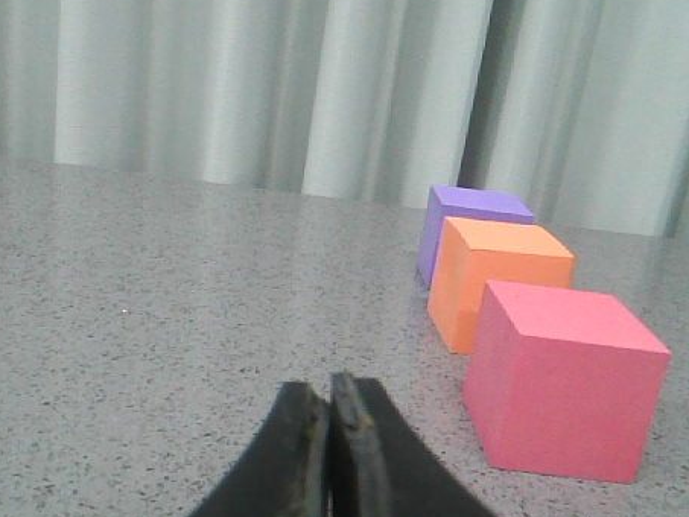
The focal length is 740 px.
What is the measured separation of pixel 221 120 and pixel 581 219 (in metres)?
0.37

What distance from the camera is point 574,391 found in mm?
298

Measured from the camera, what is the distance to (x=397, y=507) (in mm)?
79

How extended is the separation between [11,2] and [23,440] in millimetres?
526

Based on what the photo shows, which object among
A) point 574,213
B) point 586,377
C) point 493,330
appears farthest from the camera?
point 574,213

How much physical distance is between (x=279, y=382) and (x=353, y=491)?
256 mm

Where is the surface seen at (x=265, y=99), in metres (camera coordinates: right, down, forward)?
(-0.075, -0.150, 0.703)

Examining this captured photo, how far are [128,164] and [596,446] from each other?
541 millimetres

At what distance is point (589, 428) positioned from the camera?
0.30 m

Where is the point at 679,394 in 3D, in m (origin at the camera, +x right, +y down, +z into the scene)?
(0.177, 0.072, 0.402)

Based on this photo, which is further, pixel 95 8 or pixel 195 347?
pixel 95 8

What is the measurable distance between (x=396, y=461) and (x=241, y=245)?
0.45m

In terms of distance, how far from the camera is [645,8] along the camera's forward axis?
0.69 m

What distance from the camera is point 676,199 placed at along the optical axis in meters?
0.76

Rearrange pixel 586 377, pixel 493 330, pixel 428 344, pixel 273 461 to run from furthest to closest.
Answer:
pixel 428 344, pixel 493 330, pixel 586 377, pixel 273 461

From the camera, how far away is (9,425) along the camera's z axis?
286 mm

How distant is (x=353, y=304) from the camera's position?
0.46 m

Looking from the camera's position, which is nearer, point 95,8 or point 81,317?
point 81,317

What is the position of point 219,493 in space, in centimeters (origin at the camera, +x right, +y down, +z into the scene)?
(-1.4, 2.6, 8.4)

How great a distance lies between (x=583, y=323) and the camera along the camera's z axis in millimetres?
311

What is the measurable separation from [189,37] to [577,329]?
502 mm

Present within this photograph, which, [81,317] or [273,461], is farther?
[81,317]

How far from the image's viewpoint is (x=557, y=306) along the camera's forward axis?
0.32 metres
